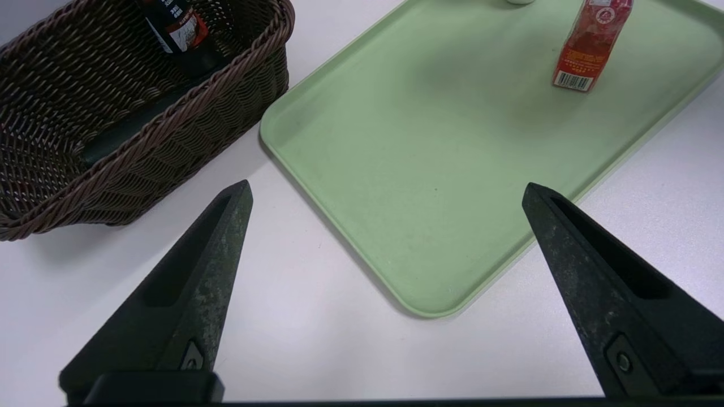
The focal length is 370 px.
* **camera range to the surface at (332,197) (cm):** 33.8
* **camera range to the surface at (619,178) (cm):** 29.3
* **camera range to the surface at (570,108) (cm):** 32.3
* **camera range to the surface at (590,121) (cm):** 31.5
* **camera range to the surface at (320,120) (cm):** 37.2
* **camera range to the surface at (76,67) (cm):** 36.8
